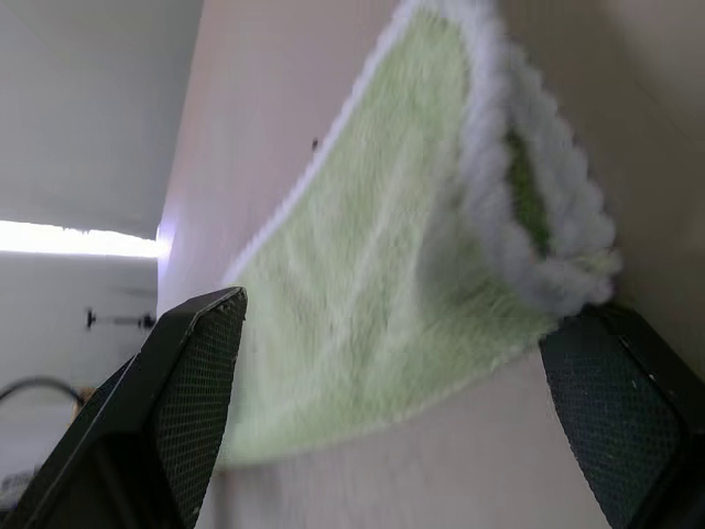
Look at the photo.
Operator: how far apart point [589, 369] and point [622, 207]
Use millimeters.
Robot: 29mm
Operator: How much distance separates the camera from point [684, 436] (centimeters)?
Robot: 5.7cm
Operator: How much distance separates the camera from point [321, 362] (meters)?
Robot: 0.163m
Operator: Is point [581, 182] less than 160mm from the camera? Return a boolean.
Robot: True
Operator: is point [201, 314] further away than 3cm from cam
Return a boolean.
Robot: True
